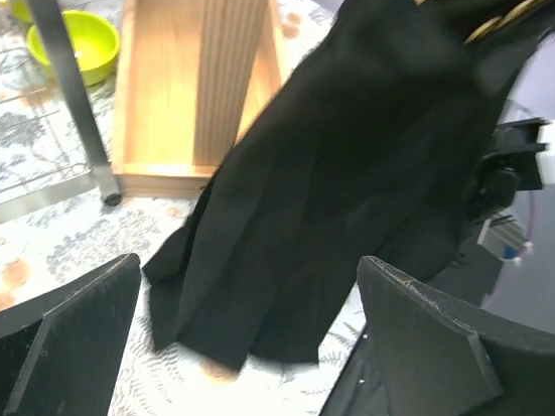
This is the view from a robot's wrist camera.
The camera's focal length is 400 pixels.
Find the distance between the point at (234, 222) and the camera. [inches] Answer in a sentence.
The z-distance from the camera to the point at (234, 222) is 11.7 inches.
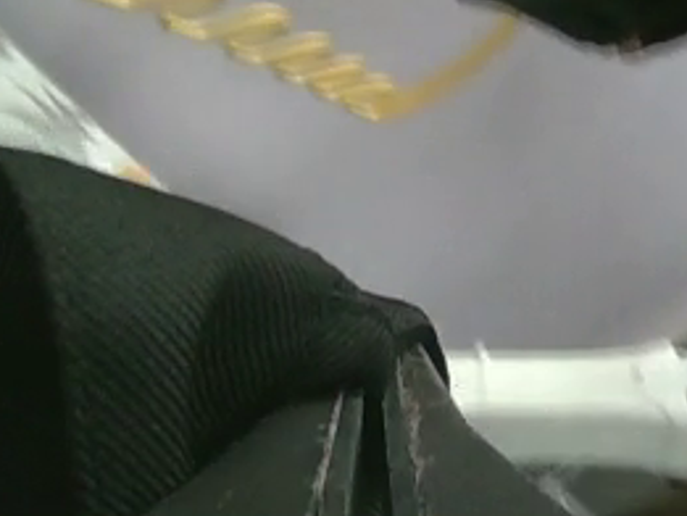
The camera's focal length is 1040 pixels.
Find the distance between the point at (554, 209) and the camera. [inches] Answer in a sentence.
The z-distance from the camera to the point at (554, 209) is 33.9 inches.
